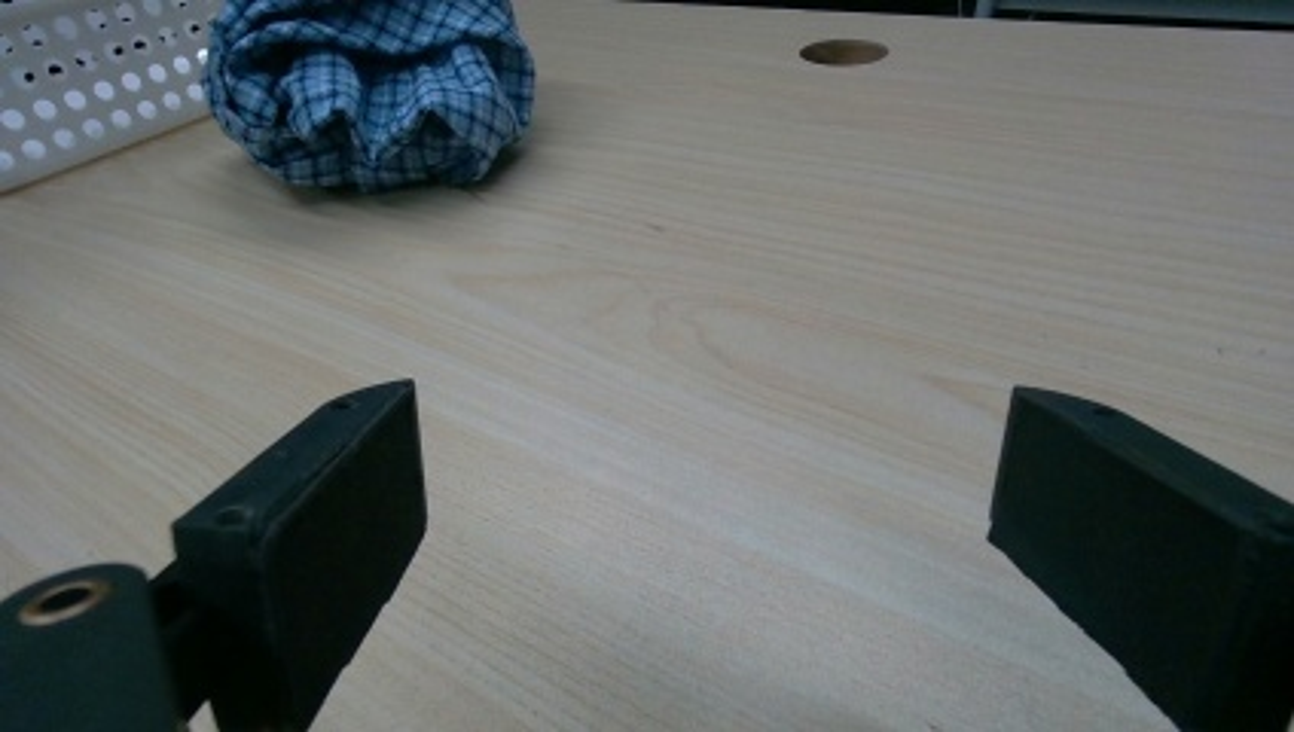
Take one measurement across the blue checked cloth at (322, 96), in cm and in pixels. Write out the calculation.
Actual size ~ 13.1 cm
Edge pixels: (209, 96), (532, 96)
Size in the image = 532 - 209 = 323 px
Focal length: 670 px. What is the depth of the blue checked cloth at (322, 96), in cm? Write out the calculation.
Depth = focal length * actual size / size in the image = 670 * 13.1 / 323 = 27.2 cm
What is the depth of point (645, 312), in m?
0.208
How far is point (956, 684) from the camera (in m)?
0.117
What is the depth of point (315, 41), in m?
0.265
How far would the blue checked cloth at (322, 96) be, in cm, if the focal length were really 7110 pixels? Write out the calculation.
Depth = focal length * actual size / size in the image = 7110 * 13.1 / 323 = 288.4 cm
